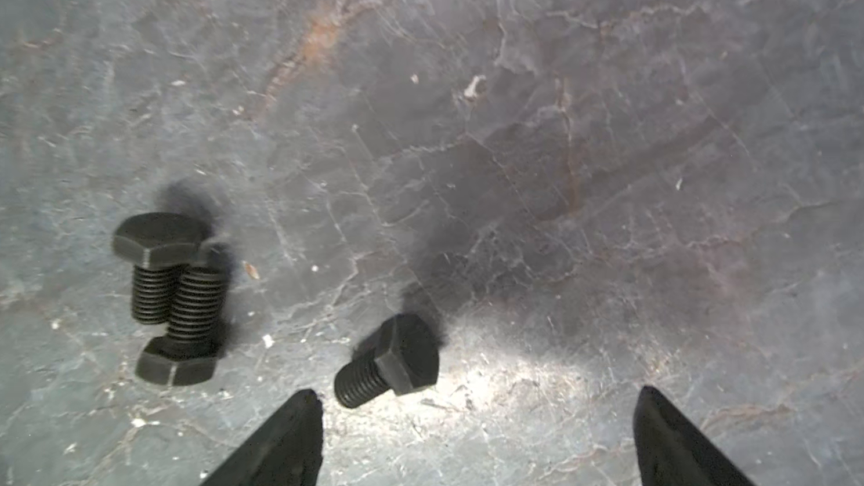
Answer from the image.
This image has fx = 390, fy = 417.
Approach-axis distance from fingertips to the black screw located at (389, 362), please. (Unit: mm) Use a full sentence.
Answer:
In the pointing direction, the distance still to close between the jaws and the black screw located at (389, 362) is 21mm.
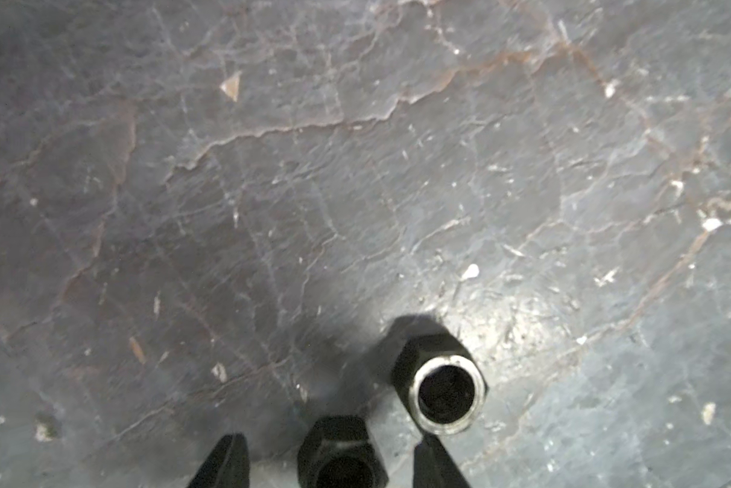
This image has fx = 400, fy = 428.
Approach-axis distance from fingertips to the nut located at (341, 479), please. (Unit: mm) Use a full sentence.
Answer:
In the pointing direction, the distance still to close between the jaws and the nut located at (341, 479) is 6mm.
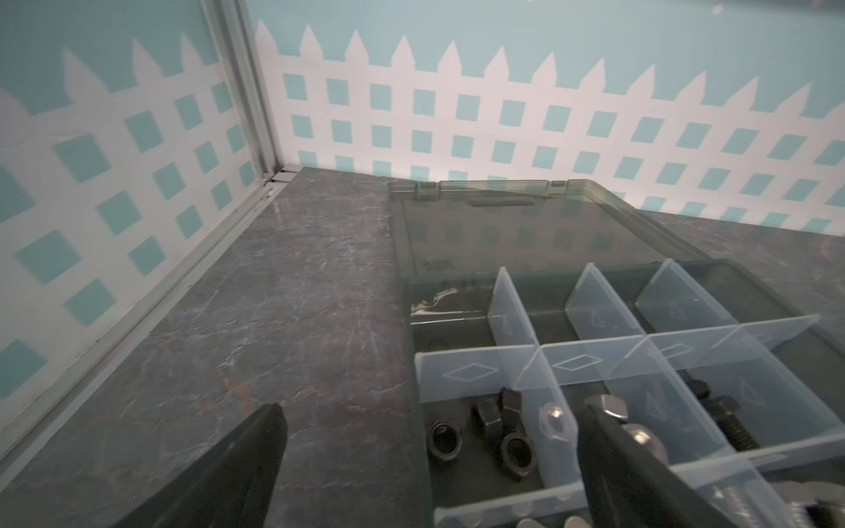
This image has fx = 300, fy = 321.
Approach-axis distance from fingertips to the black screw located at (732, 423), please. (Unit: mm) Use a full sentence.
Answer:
In the pointing direction, the distance still to close between the jaws and the black screw located at (732, 423) is 60mm.
